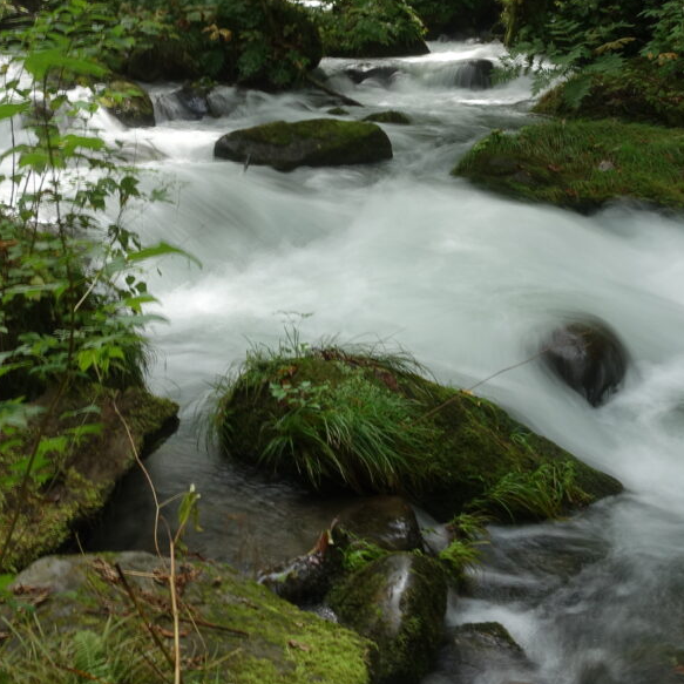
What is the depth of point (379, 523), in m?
3.156
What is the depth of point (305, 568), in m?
2.803
